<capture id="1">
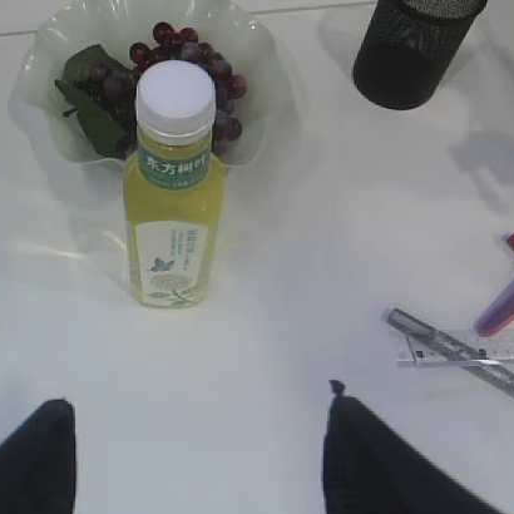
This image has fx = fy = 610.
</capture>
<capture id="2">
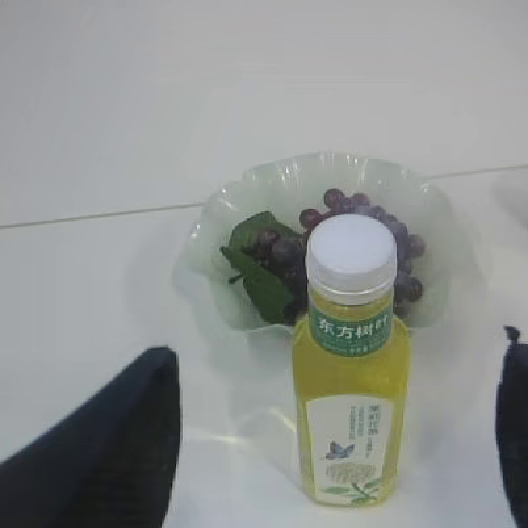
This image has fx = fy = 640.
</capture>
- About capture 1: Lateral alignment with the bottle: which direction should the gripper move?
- Left
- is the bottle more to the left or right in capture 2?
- Right
